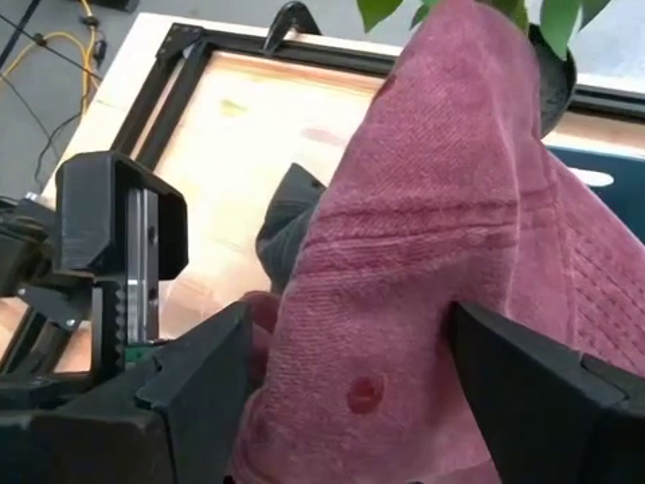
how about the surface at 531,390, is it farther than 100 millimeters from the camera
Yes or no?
no
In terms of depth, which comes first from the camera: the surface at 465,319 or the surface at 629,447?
the surface at 629,447
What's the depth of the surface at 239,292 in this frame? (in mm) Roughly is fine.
495 millimeters
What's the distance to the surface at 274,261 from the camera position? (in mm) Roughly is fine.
352 millimeters
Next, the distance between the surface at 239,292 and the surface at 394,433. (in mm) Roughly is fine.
407 millimeters
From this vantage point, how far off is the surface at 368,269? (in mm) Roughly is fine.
95 millimeters
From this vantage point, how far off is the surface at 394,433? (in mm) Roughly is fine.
103 millimeters
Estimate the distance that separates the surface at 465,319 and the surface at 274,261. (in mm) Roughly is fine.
264 millimeters
